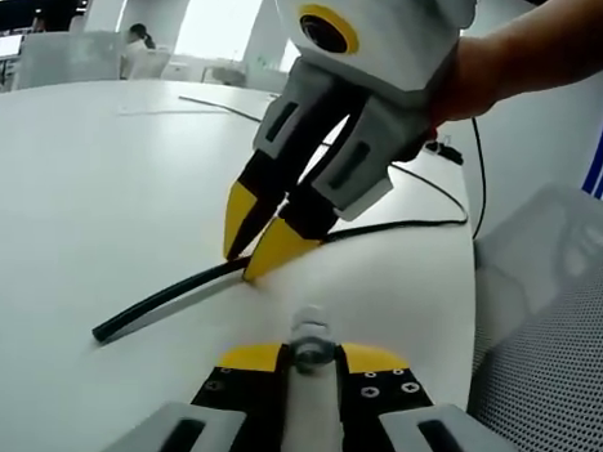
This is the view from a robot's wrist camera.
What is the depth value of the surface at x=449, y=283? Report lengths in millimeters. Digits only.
232
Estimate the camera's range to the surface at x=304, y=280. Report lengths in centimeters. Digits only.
18.2
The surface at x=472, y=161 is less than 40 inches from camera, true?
no
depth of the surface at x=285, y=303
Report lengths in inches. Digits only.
6.2
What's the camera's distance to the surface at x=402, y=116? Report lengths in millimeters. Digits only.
117
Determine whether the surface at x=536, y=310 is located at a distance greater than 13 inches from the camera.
no
